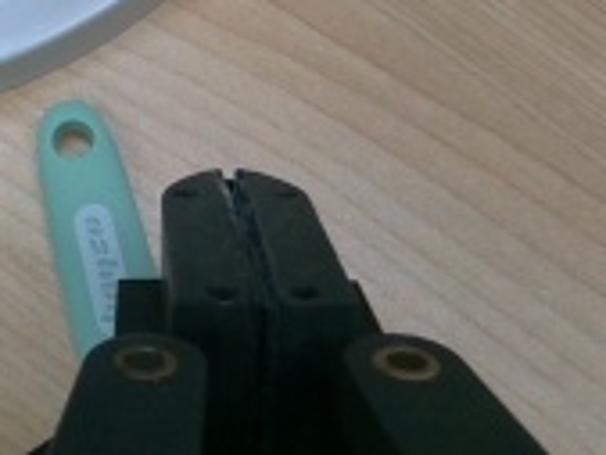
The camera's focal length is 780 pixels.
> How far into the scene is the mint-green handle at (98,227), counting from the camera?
5.5 inches.
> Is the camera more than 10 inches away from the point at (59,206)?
No.
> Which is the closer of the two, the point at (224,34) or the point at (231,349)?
The point at (231,349).
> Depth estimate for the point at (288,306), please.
3.1 inches.
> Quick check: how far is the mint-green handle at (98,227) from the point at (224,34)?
2.0 inches.
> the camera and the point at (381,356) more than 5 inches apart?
No.
